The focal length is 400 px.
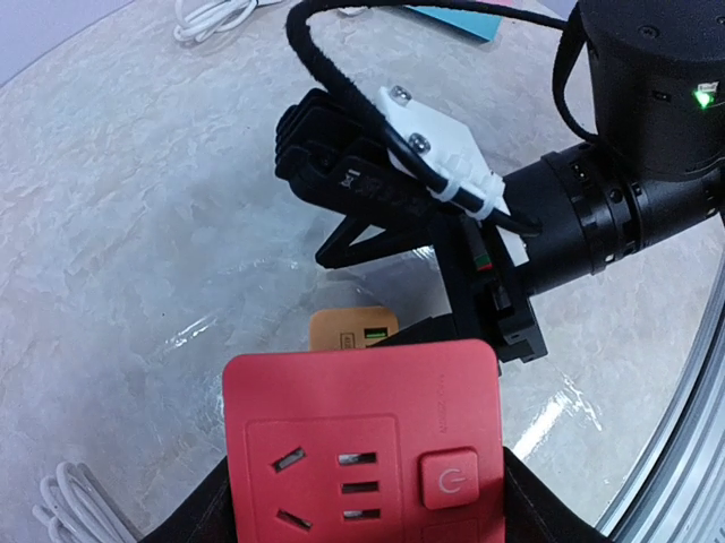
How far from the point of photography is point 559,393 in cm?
24.1

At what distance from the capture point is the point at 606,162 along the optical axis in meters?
0.134

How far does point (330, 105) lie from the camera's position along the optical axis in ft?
0.334

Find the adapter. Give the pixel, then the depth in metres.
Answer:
(363,441), 0.073 metres

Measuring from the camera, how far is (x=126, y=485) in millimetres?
191

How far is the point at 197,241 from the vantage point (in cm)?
25.6

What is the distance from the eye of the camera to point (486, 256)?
14.3 centimetres

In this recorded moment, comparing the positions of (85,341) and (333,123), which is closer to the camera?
(333,123)

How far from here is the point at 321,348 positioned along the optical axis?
0.691ft

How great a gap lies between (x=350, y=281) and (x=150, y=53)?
0.316 metres

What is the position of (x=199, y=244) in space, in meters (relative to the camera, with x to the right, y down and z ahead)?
(-0.110, -0.018, 0.255)

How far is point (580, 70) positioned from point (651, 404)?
37.1cm

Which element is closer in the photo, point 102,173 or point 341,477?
point 341,477

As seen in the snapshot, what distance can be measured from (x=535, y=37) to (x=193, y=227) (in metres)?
0.436

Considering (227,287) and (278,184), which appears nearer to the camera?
(227,287)

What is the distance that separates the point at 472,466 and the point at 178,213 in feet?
0.844

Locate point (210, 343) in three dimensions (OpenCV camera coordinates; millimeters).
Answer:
(-94, 44, 231)

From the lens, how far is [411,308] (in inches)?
9.98
